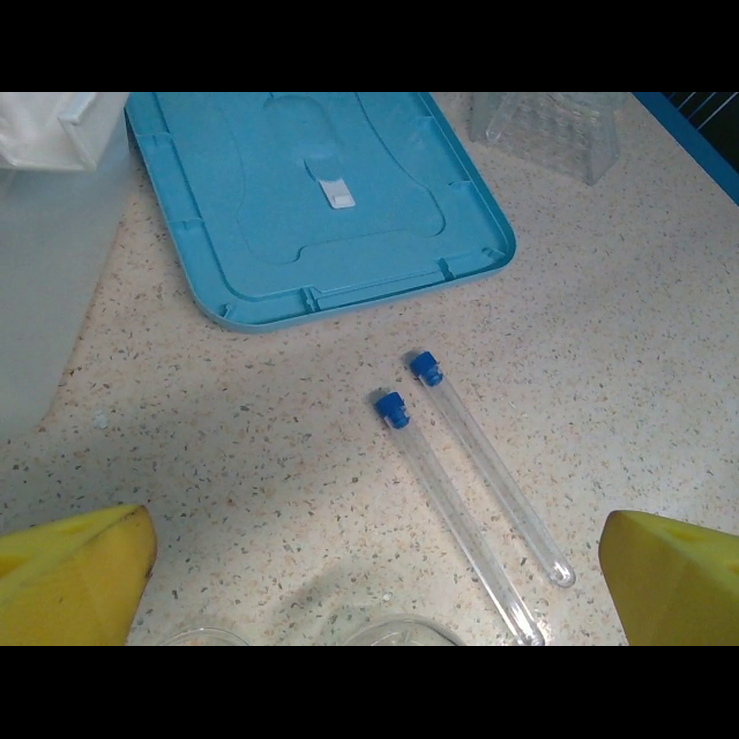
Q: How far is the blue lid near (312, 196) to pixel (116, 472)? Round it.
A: The distance from the blue lid near (312, 196) to pixel (116, 472) is 9 inches.
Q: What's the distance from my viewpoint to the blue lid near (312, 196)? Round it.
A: The blue lid near (312, 196) lies at roughly 13 inches from the camera.
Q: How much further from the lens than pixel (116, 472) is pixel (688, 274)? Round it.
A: From the camera, pixel (688, 274) is more distant than pixel (116, 472) by 8 inches.
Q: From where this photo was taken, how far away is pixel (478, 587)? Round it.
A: Pixel (478, 587) is at a depth of 10 inches.
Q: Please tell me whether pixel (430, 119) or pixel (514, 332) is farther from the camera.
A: Comparing pixel (430, 119) with pixel (514, 332), the object at greater depth is pixel (430, 119).
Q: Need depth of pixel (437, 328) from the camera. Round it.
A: In this image, the depth of pixel (437, 328) is roughly 12 inches.
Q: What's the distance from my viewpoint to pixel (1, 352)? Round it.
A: Seen from the camera, pixel (1, 352) lies at a depth of 6 inches.
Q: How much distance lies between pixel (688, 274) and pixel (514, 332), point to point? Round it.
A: A string stretched from pixel (688, 274) to pixel (514, 332) would measure 9 inches.
